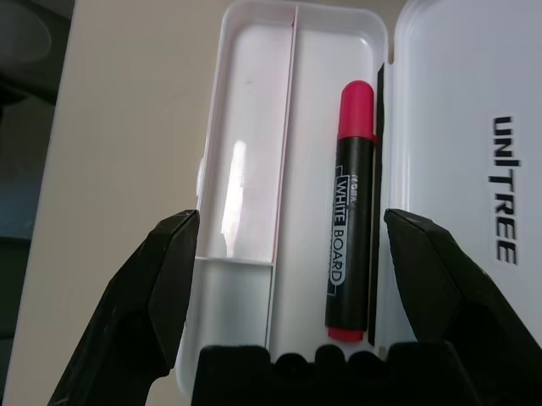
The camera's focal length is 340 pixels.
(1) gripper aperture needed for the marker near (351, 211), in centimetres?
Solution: 1.7
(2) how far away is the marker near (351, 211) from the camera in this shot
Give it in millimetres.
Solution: 150
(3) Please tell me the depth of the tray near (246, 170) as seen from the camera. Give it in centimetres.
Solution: 16.4
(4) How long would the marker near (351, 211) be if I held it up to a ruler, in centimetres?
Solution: 12.2
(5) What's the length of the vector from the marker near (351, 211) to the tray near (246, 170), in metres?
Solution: 0.053
